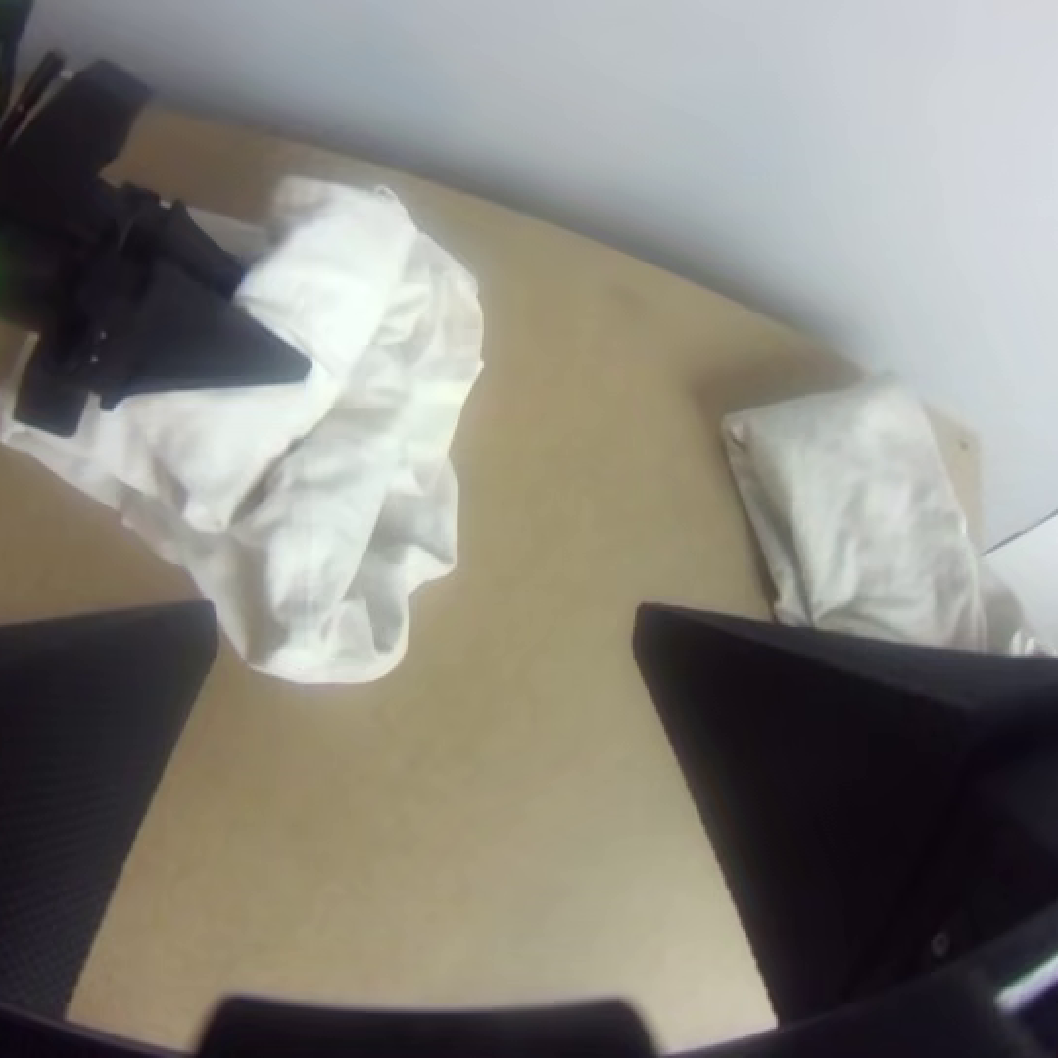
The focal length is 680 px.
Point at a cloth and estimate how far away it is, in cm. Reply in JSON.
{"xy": [283, 482], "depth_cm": 26.7}
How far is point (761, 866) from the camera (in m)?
0.07
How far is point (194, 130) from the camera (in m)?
0.48
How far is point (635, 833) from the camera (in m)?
0.28
